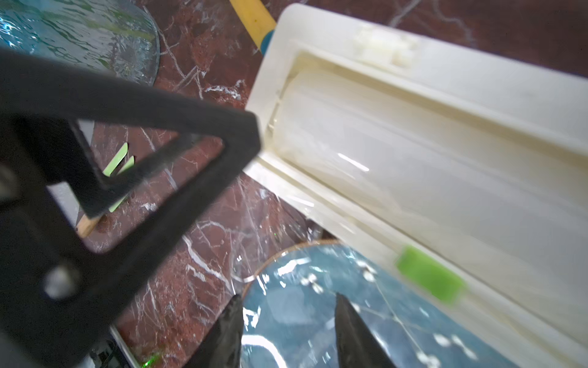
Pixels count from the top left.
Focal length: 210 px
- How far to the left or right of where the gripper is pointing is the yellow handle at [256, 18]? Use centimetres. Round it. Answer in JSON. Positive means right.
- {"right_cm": -3}
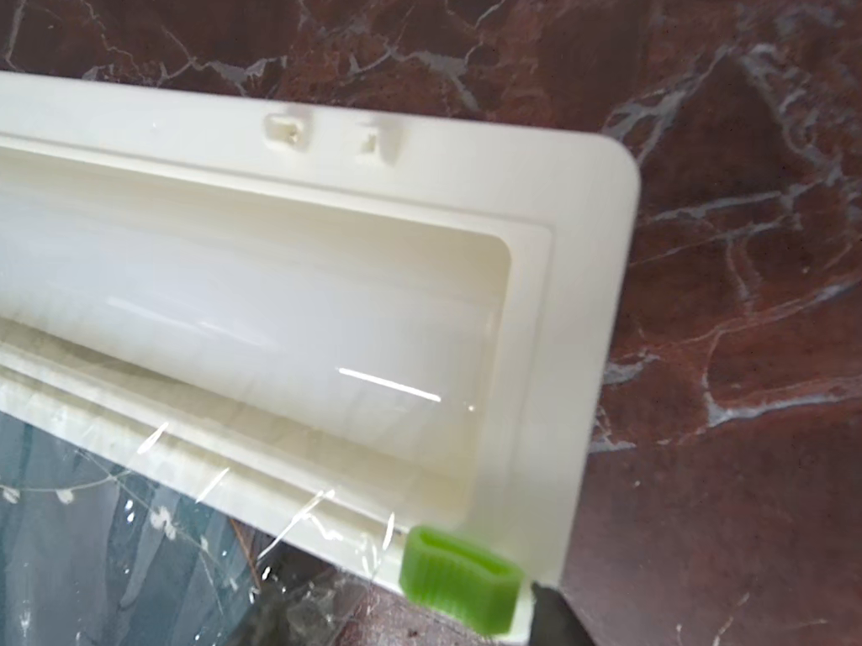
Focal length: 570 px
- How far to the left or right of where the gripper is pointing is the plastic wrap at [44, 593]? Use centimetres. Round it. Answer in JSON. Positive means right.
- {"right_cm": -17}
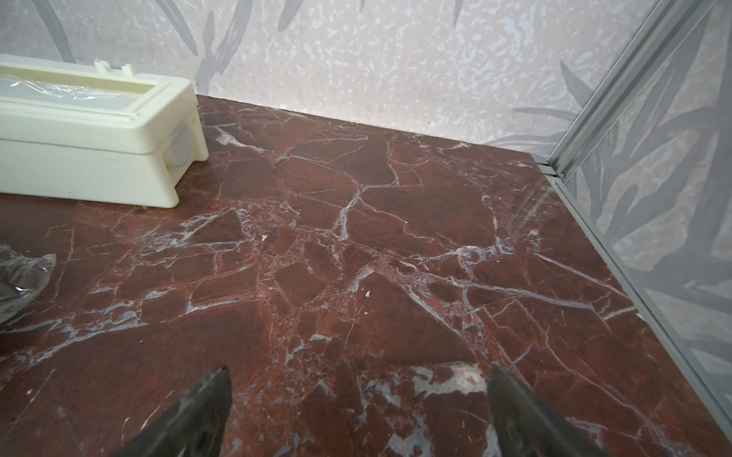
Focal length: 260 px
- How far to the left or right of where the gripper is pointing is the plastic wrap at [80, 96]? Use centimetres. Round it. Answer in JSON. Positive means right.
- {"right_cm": -22}
